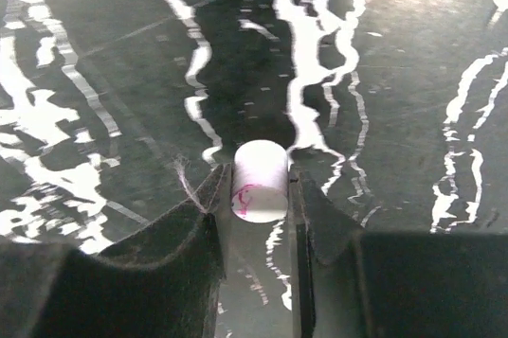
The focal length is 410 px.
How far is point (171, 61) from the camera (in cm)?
13.3
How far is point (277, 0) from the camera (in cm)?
11.9
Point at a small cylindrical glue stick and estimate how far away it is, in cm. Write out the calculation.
Pixel: (261, 155)
Edges: (260, 140), (260, 222)
Size in pixels = 222 − 140 = 82 px
True size ≈ 2.9 cm
Depth = focal length × true size / size in pixels = 410 × 2.9 / 82 = 14.5 cm
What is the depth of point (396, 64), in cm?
13.0
